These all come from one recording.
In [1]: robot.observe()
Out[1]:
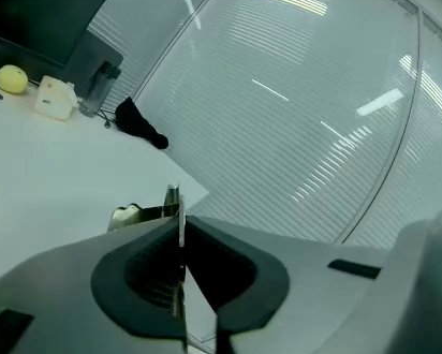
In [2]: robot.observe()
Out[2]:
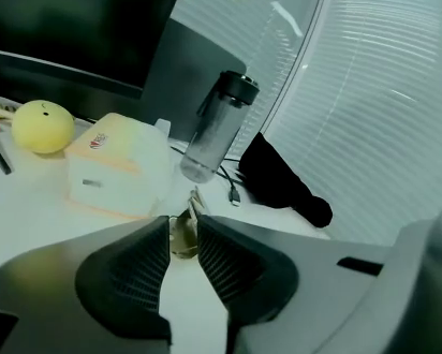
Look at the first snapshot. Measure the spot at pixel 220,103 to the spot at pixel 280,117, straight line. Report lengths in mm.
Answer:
261
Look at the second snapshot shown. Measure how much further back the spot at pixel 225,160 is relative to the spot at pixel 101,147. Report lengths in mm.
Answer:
340
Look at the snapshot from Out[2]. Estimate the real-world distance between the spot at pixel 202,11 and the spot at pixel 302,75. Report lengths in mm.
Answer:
413
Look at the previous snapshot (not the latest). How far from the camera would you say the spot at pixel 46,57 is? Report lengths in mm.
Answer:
178
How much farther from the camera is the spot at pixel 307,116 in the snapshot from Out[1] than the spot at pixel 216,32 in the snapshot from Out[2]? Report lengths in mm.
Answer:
318
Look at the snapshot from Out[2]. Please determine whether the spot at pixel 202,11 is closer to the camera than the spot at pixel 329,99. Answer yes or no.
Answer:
Yes
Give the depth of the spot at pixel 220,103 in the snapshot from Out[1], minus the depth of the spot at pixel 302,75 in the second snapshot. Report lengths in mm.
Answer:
175
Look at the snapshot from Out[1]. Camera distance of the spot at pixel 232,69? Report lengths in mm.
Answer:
640
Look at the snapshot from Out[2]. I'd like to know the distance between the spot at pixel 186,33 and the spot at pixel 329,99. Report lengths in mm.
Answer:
452
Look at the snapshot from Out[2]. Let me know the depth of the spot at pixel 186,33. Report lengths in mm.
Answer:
221
